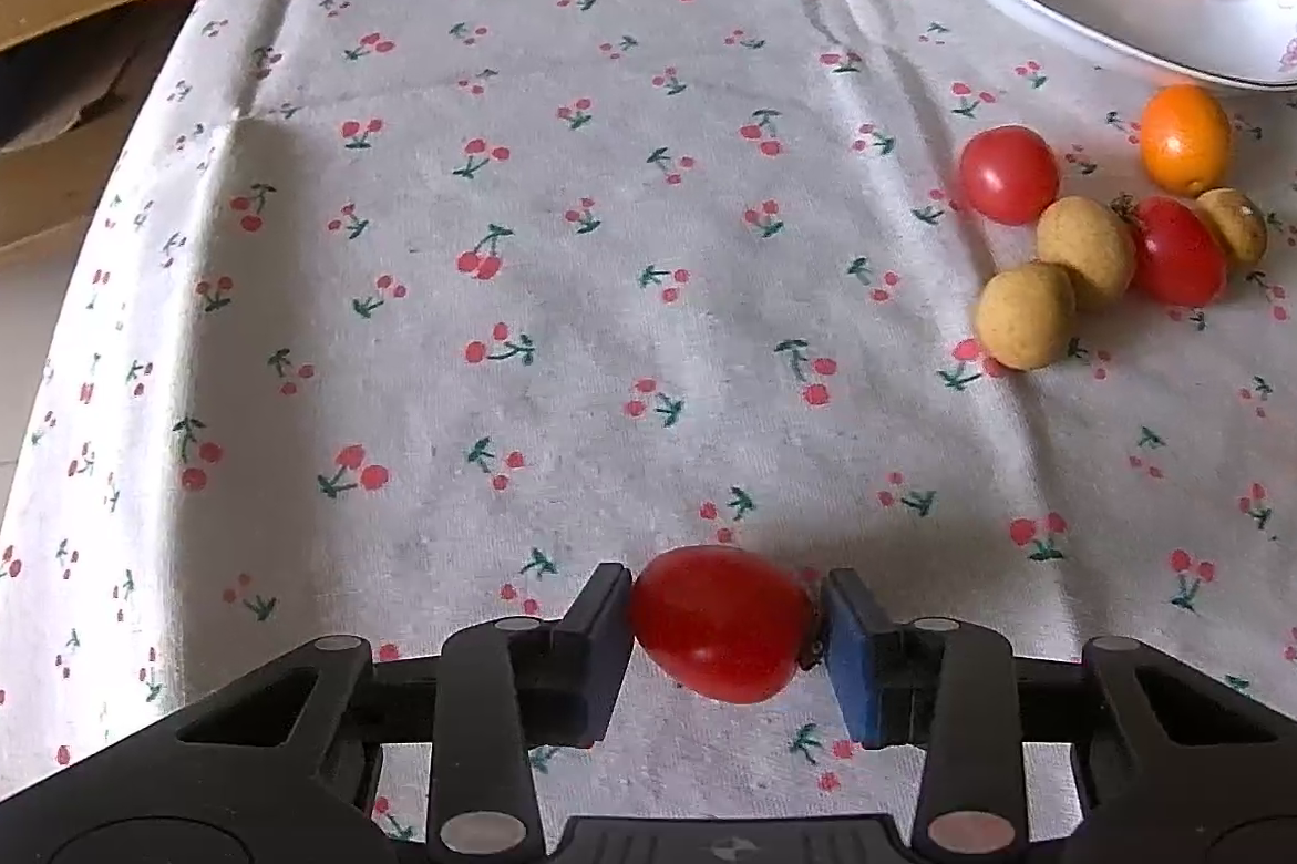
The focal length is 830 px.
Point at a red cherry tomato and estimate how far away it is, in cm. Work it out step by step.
Location: (719, 616)
Opposite edges: (634, 589), (798, 651)
Size in the image = sqrt((798 - 634)^2 + (651 - 589)^2) = 175 px
Physical size: about 3.0 cm
Depth = focal length * physical size / size in the image = 830 * 3.0 / 175 = 14.2 cm
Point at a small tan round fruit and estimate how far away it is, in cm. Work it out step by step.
Location: (1026, 306)
Opposite edges: (1024, 265), (1024, 369)
Size in the image = 369 - 265 = 104 px
Physical size: about 2.5 cm
Depth = focal length * physical size / size in the image = 830 * 2.5 / 104 = 20.0 cm
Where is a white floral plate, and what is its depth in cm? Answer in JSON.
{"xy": [1261, 26], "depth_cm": 25.5}
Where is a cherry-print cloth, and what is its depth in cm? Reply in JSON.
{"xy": [527, 230], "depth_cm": 21.1}
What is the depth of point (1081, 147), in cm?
23.5
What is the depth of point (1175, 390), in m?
0.197
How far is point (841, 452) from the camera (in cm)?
18.6
